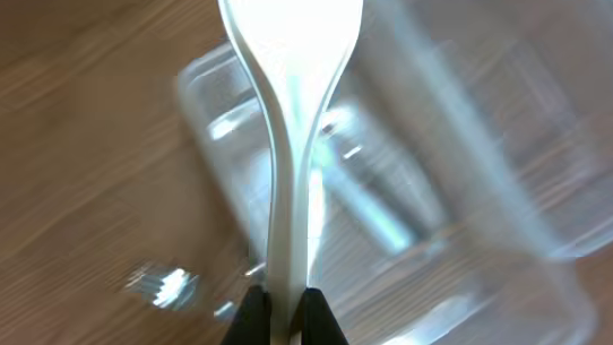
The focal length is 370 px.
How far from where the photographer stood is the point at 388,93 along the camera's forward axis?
0.397 m

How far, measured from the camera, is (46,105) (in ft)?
1.150

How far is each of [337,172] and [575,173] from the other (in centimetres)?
25.9

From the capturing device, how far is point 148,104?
1.192 ft

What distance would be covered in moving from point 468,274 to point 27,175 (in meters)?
0.440

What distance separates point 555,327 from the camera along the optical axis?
0.371 metres

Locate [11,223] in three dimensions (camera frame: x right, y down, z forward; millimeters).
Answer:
(-275, 48, 326)

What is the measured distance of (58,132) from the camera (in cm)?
34.7

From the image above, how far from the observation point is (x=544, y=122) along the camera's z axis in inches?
16.29

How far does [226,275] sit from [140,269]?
0.261ft

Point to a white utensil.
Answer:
(288, 92)

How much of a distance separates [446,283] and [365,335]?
0.309ft

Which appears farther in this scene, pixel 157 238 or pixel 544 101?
pixel 544 101

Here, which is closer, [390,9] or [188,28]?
[188,28]

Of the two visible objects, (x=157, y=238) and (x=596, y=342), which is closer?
(x=157, y=238)

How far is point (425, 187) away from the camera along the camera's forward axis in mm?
383

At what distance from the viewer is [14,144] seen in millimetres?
340

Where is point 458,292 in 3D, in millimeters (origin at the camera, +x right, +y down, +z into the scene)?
(148, 117, 366)
